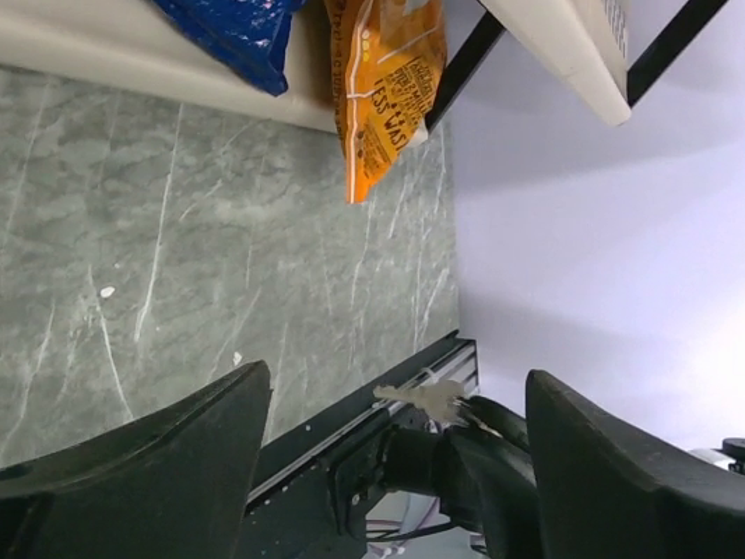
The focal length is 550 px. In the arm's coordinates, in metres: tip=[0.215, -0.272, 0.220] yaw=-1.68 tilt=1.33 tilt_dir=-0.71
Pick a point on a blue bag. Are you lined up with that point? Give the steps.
Blue bag: at (234, 14)
Where the gripper would land if it went straight down: left of the image
Offset right in the image ≈ 0.077 m
Offset up in the image ≈ 0.176 m
Image right, in the arm's axes = (cos(yaw), sin(yaw)) = (cos(-1.68), sin(-1.68)) = (-0.109, -0.994)
Image up, in the arm's axes = (-sin(yaw), cos(yaw)) = (0.994, -0.109)
Move = offset right × image right + offset up × image up = 0.077 × (-0.109, -0.994) + 0.176 × (0.994, -0.109) = (0.167, -0.096) m
Target = tip + move = (0.215, -0.272) + (0.167, -0.096) = (0.382, -0.368) m
Length of the move = √(0.167² + (-0.096)²) = 0.193 m
Lined up (within 0.02 m)? 0.193 ≥ 0.02, so no
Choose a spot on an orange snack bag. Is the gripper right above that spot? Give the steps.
Orange snack bag: at (386, 104)
Where the gripper would land if it went straight down: left of the image
Offset right in the image ≈ 0.233 m
Offset up in the image ≈ 0.189 m
Image right, in the arm's axes = (cos(yaw), sin(yaw)) = (cos(-1.68), sin(-1.68)) = (-0.109, -0.994)
Image up, in the arm's axes = (-sin(yaw), cos(yaw)) = (0.994, -0.109)
Move = offset right × image right + offset up × image up = 0.233 × (-0.109, -0.994) + 0.189 × (0.994, -0.109) = (0.162, -0.252) m
Target = tip + move = (0.215, -0.272) + (0.162, -0.252) = (0.377, -0.524) m
Length of the move = √(0.162² + (-0.252)²) = 0.300 m
Lined up (within 0.02 m)? 0.300 ≥ 0.02, so no
